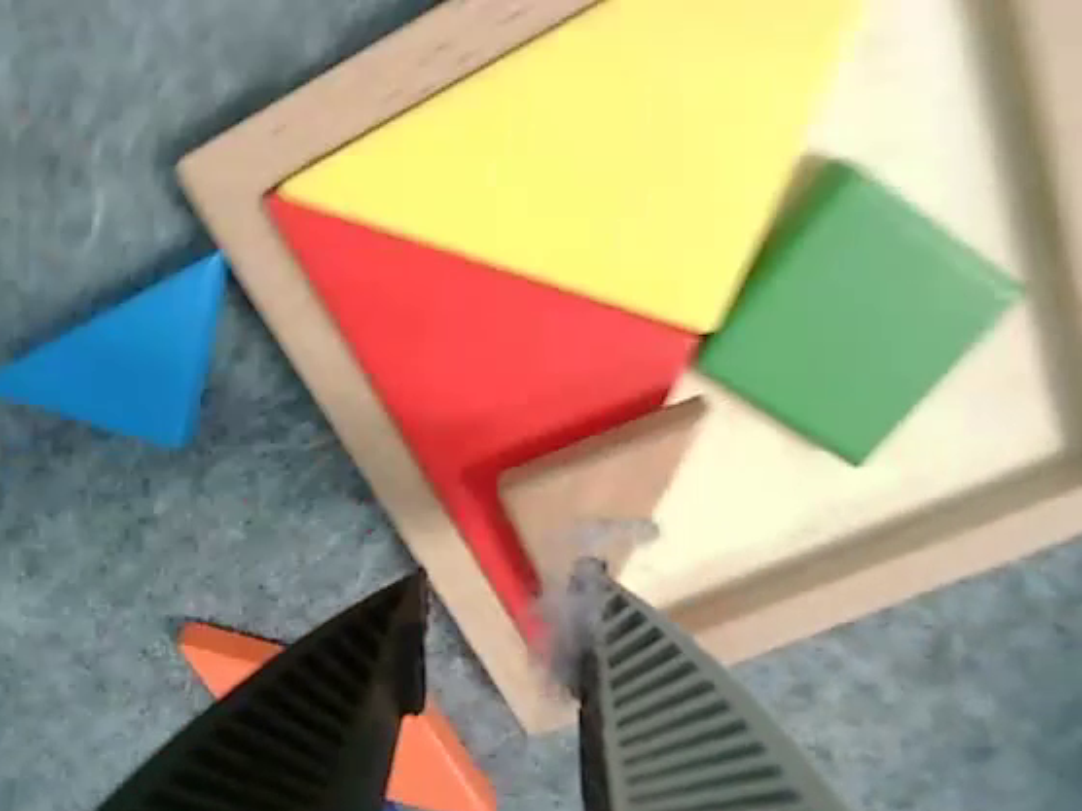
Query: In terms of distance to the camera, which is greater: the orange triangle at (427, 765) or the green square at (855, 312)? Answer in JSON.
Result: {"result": "orange triangle"}
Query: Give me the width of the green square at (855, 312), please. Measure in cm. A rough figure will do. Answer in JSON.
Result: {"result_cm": 3}
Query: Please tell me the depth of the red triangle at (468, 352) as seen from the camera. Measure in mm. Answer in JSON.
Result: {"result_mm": 137}
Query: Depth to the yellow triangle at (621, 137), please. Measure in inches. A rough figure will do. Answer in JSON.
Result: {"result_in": 5}
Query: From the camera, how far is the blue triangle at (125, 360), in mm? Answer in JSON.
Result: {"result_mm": 141}
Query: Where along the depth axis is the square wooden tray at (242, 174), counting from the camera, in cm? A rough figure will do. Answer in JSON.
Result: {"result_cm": 13}
